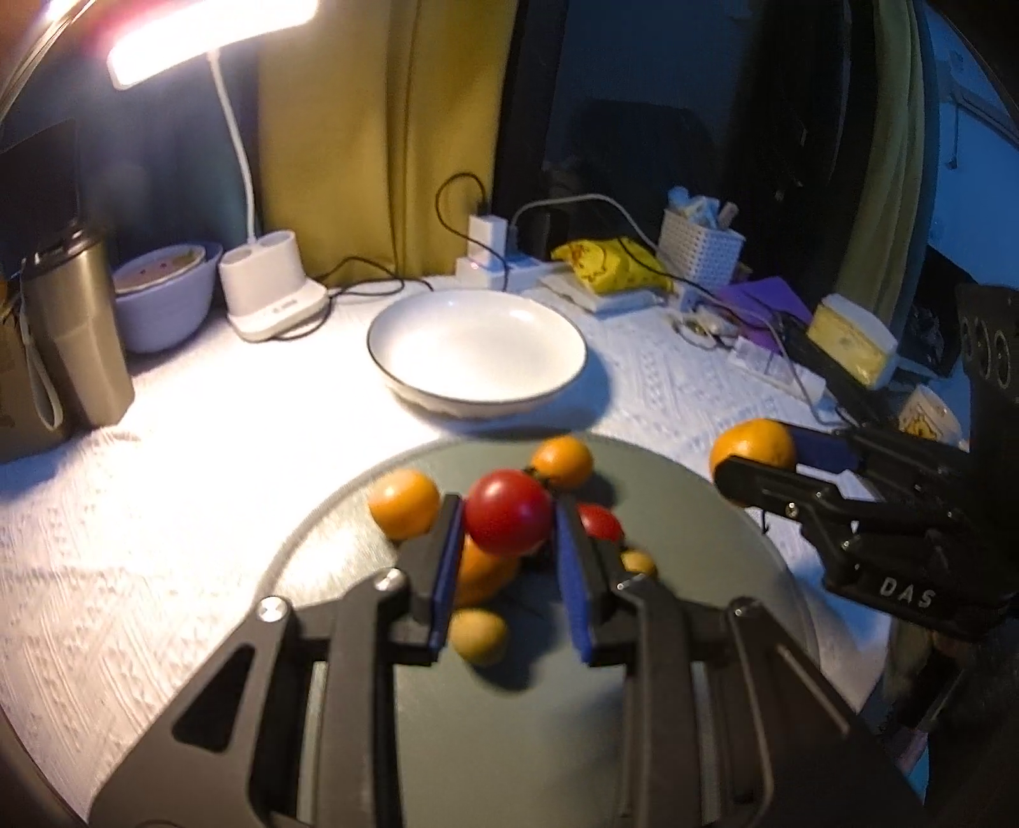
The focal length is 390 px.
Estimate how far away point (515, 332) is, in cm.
36.4
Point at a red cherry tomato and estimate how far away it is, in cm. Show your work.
Pixel: (507, 510)
Edge pixels: (464, 513), (552, 513)
Size in pixels = 552 - 464 = 88 px
Actual size ~ 2.6 cm
Depth = focal length * actual size / size in pixels = 390 * 2.6 / 88 = 11.5 cm
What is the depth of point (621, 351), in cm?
37.5
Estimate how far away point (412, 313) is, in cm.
34.4
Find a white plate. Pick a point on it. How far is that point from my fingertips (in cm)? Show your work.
Where the fingertips would meet: at (505, 513), depth ~ 13.1 cm
White plate: at (476, 355), depth ~ 32.9 cm
Forward = object depth - fingertip depth = 32.9 - 13.1 = 19.8 cm
Right of the fingertips ~ -2.5 cm
Down from the fingertips ~ -8.3 cm
Distance = sqrt(forward**2 + right**2 + down**2) = sqrt(19.8**2 + (-2.5)**2 + (-8.3)**2) = 21.6 cm
